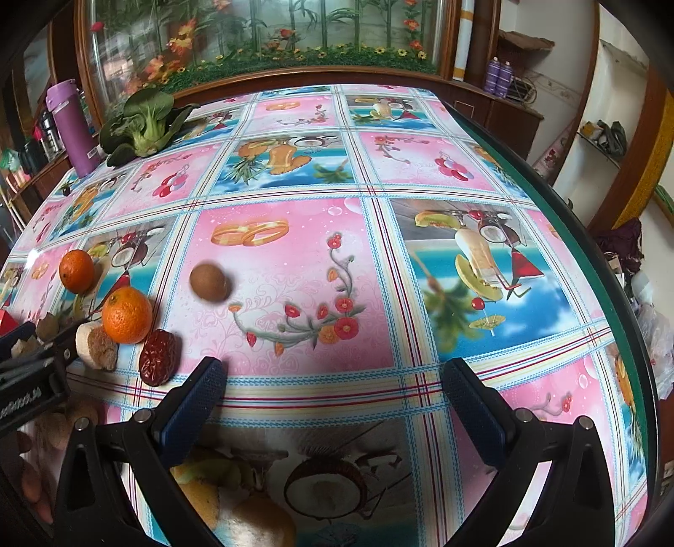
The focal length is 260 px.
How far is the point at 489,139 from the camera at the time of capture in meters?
0.289

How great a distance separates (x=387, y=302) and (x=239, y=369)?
3.22 inches

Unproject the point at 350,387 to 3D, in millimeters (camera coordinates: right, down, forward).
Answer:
(7, 45, 108)

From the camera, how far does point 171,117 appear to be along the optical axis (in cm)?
27.0

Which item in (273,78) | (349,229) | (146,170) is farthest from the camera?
(273,78)

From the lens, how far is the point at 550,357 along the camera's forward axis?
110 millimetres

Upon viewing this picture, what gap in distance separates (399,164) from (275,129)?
0.171m

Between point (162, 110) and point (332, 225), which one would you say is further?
point (162, 110)

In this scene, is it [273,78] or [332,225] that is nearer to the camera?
[332,225]

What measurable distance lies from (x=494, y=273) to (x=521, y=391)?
7.9cm

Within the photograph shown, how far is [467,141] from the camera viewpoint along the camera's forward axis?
11.20 inches

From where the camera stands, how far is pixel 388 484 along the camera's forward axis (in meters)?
0.081

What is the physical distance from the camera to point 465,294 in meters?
0.138

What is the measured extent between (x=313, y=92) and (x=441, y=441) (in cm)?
48.2

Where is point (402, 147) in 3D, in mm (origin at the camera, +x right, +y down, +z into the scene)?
(75, -152, 251)

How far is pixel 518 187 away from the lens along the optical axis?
220 millimetres

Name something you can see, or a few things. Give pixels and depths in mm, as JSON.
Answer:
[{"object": "table", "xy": [421, 379], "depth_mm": 110}]

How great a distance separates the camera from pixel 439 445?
9.0 centimetres
